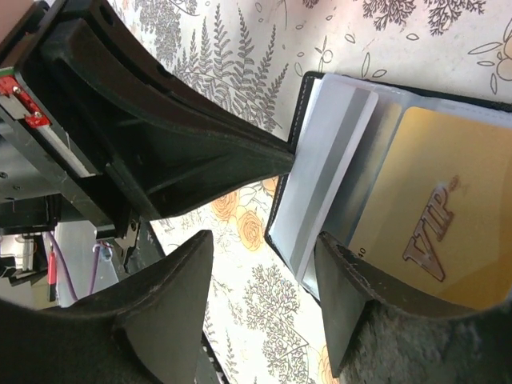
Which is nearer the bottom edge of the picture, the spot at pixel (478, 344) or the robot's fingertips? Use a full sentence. The spot at pixel (478, 344) is nearer the bottom of the picture than the robot's fingertips.
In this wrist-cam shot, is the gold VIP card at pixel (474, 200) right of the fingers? Yes
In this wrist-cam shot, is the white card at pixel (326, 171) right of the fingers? Yes
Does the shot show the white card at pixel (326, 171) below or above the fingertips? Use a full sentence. The white card at pixel (326, 171) appears above the fingertips in the shot.
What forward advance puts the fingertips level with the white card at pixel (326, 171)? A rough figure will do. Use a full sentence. The remaining forward travel before the fingers are even with the white card at pixel (326, 171) is 2 cm.
